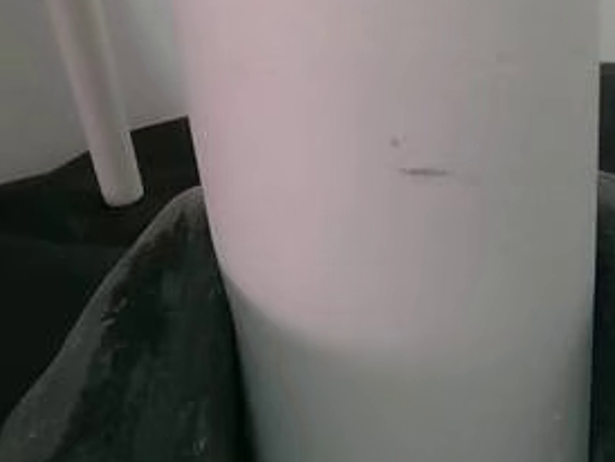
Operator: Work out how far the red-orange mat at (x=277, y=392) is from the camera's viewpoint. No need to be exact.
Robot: I can't find the red-orange mat in this picture.
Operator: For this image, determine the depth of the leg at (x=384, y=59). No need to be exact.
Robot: The leg at (x=384, y=59) lies at roughly 0.06 metres from the camera.
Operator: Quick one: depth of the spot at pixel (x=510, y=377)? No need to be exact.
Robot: The spot at pixel (x=510, y=377) appears at a camera distance of 0.07 metres.
